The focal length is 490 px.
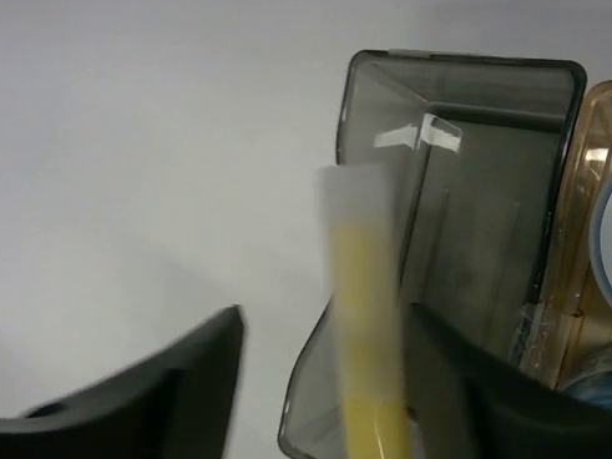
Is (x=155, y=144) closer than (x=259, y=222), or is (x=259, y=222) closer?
(x=259, y=222)

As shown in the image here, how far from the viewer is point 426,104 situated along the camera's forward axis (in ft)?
0.738

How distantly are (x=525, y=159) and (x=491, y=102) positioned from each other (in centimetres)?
2.9

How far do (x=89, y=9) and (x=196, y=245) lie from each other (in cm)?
22.0

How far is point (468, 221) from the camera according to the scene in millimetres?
218

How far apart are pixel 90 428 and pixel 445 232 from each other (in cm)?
18.8

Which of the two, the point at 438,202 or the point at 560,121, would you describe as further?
the point at 438,202

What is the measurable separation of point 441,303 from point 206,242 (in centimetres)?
16.2

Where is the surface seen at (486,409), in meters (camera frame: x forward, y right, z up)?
(0.070, 0.027, -0.027)

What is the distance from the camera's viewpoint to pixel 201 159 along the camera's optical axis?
1.069 feet

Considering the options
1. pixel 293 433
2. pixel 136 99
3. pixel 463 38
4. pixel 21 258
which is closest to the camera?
pixel 293 433

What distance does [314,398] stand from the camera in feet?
0.662

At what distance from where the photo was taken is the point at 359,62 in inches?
7.02

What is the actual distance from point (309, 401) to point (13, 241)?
39.2cm

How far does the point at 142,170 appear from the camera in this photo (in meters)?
0.361

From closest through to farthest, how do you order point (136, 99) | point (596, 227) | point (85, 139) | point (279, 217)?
point (596, 227) → point (279, 217) → point (136, 99) → point (85, 139)

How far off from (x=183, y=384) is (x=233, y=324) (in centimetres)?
4.1

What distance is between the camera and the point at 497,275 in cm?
21.0

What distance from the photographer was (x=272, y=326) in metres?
0.288

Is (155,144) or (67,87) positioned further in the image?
(67,87)

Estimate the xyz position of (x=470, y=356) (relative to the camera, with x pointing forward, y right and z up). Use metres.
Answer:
(0.096, 0.033, -0.026)

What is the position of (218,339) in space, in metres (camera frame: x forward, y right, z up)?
(0.121, -0.021, -0.027)

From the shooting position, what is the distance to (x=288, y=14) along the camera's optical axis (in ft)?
0.937
